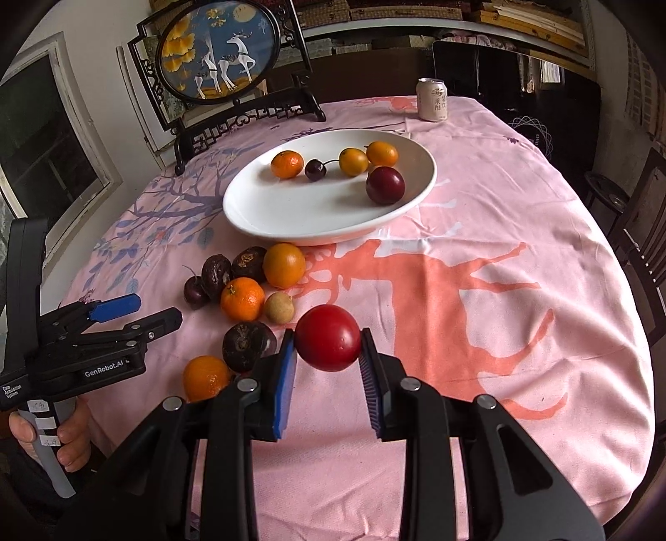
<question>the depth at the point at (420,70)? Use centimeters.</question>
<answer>83.3 cm</answer>
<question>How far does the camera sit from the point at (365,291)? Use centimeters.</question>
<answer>20.3 cm</answer>
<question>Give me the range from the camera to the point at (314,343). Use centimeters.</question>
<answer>10.4 cm</answer>
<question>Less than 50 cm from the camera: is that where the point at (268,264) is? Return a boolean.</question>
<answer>True</answer>
